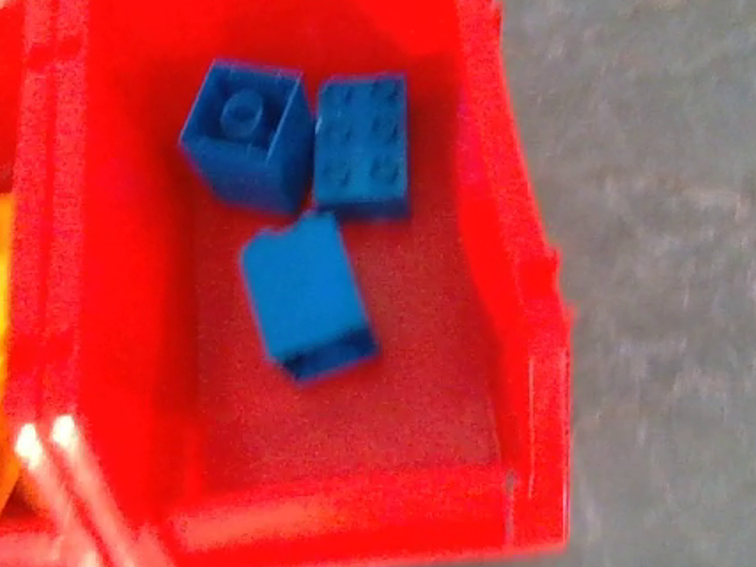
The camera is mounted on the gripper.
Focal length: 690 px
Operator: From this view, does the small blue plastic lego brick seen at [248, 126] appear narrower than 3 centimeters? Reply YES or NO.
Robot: NO.
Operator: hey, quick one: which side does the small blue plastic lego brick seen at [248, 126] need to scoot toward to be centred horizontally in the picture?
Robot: right
